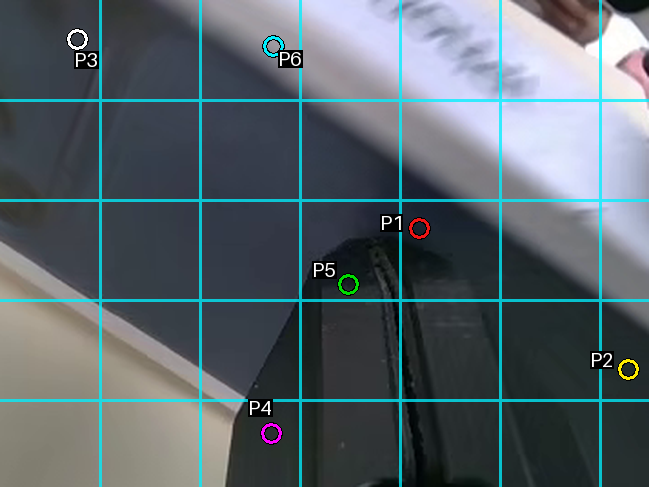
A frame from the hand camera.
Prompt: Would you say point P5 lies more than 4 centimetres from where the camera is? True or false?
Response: true

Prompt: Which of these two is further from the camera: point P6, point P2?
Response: point P2

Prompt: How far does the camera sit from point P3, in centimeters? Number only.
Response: 9.1

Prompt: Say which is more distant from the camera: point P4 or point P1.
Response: point P1

